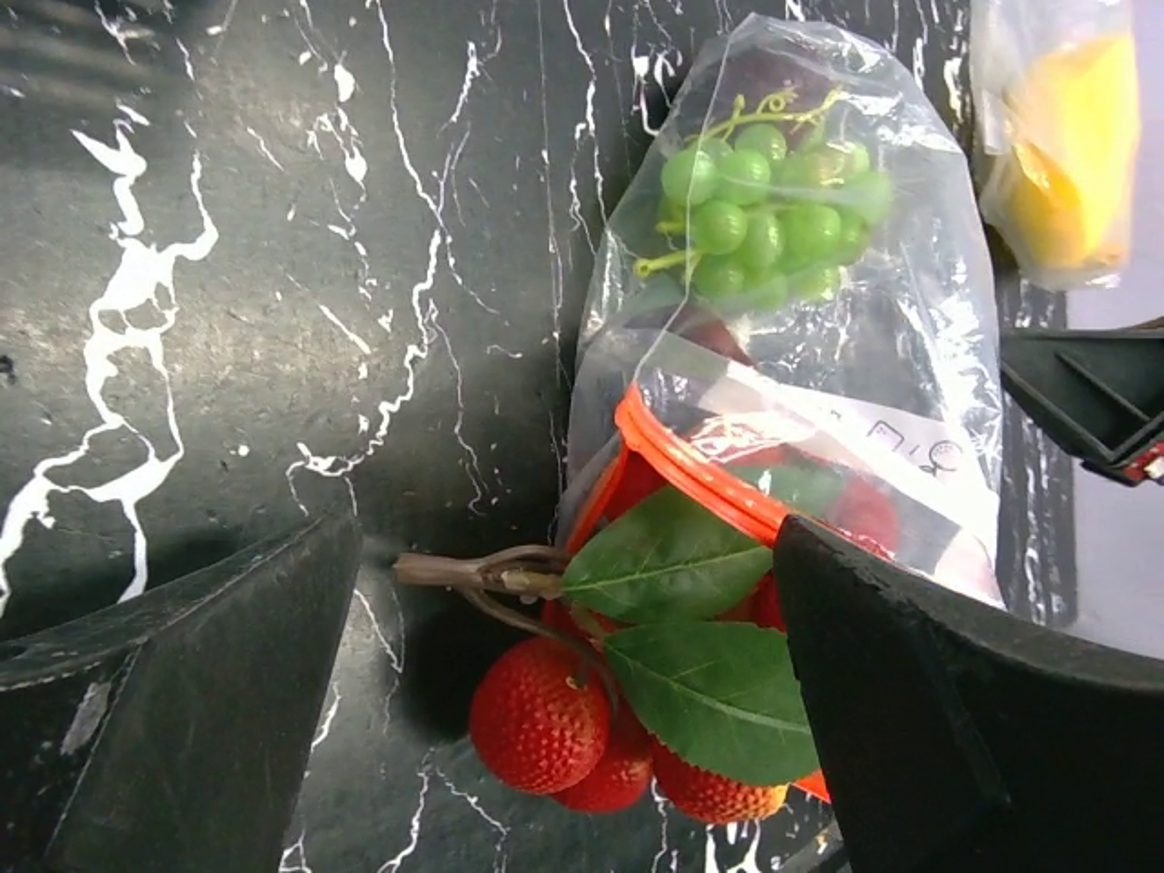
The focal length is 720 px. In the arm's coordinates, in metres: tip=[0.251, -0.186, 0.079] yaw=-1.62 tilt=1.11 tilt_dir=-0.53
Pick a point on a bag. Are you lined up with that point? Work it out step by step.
Bag: at (790, 337)
Spot straight below the gripper: (400, 516)
Gap right in the picture ≈ 0.089 m
Gap up in the picture ≈ 0.052 m
Picture right, in the arm's axes = (cos(yaw), sin(yaw)) = (cos(-1.62), sin(-1.62)) = (-0.049, -0.999)
Picture up, in the arm's axes = (-sin(yaw), cos(yaw)) = (0.999, -0.049)
Move = gap right × picture right + gap up × picture up = 0.089 × (-0.049, -0.999) + 0.052 × (0.999, -0.049) = (0.048, -0.091) m
New position = tip + move = (0.251, -0.186) + (0.048, -0.091) = (0.299, -0.277) m
Distance to move = √(0.048² + (-0.091)²) = 0.103 m
Lined up (within 0.02 m)? 0.103 ≥ 0.02, so no
